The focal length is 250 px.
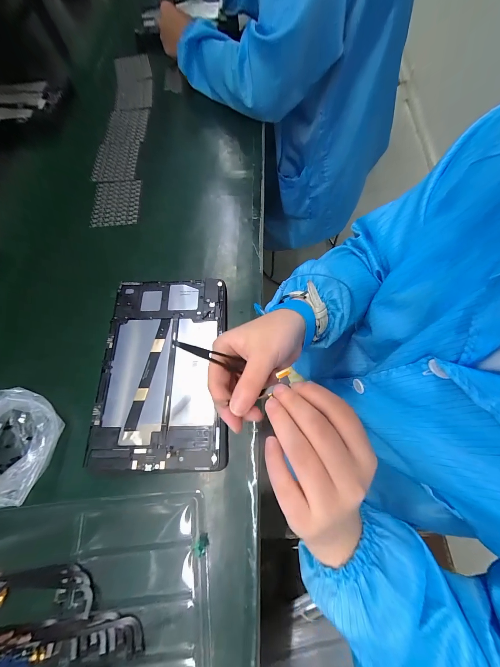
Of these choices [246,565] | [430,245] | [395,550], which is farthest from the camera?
[246,565]

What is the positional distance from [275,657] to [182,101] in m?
1.022

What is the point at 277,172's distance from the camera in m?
0.651

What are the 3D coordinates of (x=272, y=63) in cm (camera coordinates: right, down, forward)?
(3.7, -43.7, 41.2)

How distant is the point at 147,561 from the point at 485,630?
0.289 meters

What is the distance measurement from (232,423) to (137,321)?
225mm

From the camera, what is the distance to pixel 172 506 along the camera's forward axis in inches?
10.89

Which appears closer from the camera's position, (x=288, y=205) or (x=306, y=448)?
(x=306, y=448)

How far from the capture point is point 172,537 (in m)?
0.266

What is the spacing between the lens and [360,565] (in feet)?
0.591

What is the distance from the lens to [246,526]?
10.70 inches

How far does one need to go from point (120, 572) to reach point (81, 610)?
0.043 meters

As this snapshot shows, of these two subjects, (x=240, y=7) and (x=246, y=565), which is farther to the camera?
(x=240, y=7)

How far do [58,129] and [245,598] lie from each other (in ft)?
2.774

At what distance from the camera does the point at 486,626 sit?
190mm

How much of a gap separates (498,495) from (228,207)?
0.469 m

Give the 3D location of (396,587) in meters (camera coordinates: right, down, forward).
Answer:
(0.099, 0.172, 0.173)

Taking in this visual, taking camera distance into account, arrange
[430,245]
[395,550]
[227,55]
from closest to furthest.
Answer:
[395,550]
[430,245]
[227,55]

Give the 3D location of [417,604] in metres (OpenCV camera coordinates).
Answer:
(0.110, 0.178, 0.168)

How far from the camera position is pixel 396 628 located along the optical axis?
166 millimetres

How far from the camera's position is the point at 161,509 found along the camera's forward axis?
0.276 m

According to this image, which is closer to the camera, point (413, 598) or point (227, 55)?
point (413, 598)

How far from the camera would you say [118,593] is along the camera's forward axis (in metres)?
0.252
